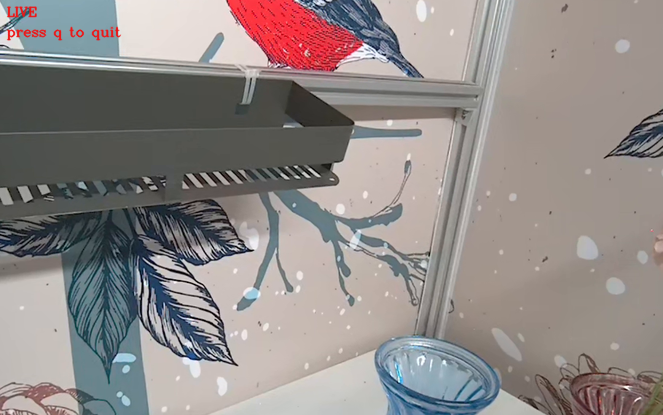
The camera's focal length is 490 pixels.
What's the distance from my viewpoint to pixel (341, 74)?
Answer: ~67.9 cm
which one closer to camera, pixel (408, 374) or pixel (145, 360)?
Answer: Pixel (408, 374)
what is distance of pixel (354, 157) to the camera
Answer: ~76.2 cm
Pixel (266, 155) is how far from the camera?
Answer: ~44.8 cm
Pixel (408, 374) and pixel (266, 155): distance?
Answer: ~22.6 cm
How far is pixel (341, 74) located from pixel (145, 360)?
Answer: ~42.9 cm
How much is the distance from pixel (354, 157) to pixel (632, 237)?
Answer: ~38.9 cm
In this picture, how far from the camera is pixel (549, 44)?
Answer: ~80.2 cm
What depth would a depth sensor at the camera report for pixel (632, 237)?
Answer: ~72.7 cm
